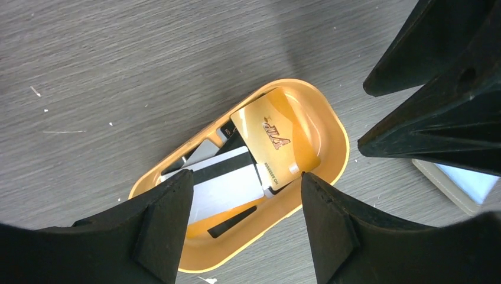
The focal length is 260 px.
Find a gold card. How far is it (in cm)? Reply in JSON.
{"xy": [268, 126], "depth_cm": 23.6}
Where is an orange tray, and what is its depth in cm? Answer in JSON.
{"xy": [207, 251], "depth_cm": 24.2}
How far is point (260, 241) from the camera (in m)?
0.267
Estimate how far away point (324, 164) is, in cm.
24.0
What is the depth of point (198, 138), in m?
0.228
